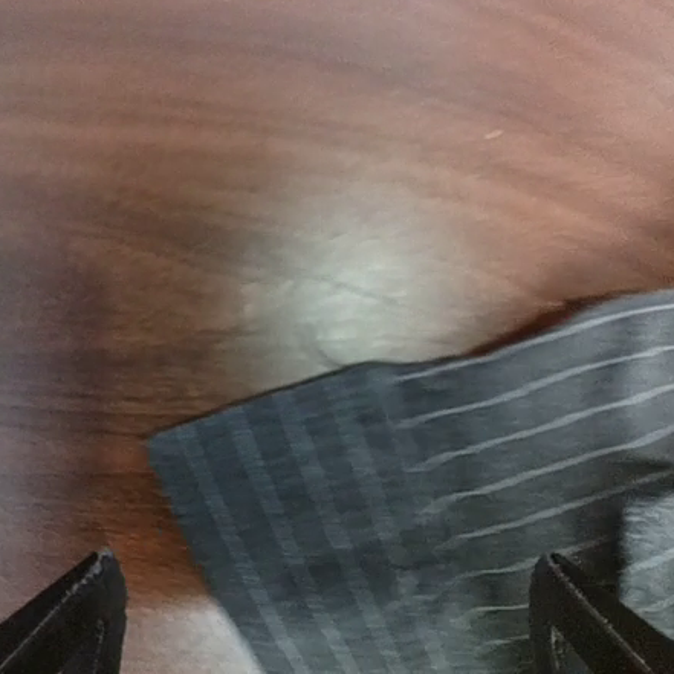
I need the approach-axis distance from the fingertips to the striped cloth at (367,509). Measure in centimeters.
2.2 centimeters
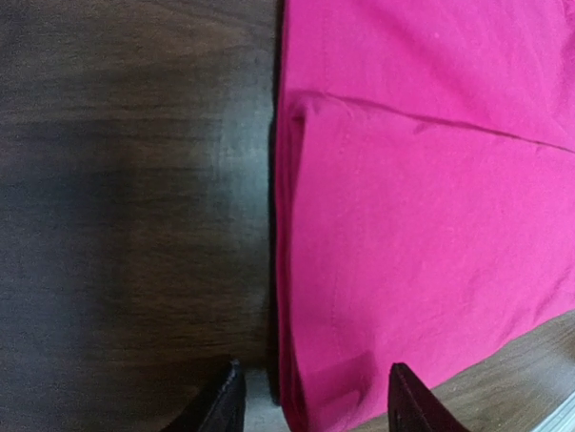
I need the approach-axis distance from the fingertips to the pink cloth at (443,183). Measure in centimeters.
4.8 centimeters
